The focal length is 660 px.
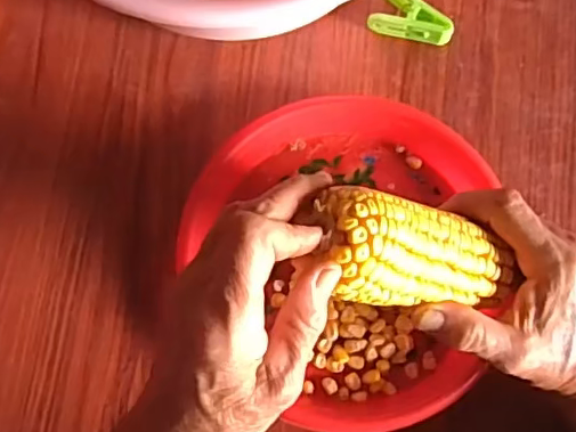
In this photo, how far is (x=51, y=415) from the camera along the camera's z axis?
1.313ft

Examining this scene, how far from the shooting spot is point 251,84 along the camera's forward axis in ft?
1.503

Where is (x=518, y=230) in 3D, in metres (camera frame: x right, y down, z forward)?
(0.116, 0.007, 0.328)

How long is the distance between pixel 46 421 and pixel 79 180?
155mm

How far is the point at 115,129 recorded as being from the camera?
1.471ft

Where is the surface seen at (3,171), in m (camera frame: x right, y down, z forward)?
(-0.188, -0.029, 0.440)

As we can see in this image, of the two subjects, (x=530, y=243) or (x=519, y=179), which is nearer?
(x=530, y=243)

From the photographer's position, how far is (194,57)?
0.462 m

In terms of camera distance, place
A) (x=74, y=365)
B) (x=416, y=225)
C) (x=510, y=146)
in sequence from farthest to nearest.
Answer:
(x=510, y=146) > (x=74, y=365) > (x=416, y=225)

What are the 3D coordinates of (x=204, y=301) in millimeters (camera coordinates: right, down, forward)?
(-33, 34, 257)

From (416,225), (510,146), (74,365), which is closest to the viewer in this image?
(416,225)

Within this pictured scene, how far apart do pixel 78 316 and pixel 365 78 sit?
9.85 inches

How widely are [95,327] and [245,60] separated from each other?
0.207 meters

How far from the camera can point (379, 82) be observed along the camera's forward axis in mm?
459

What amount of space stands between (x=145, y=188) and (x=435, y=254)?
0.214m

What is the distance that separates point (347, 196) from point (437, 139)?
15.3cm

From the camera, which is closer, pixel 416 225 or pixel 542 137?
pixel 416 225

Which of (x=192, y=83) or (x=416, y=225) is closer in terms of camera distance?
(x=416, y=225)

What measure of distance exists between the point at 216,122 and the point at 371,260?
0.203 m

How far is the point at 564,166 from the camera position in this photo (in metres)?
0.446

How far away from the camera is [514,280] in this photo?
0.342m

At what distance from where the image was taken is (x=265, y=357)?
273 mm

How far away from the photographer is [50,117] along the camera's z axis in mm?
449
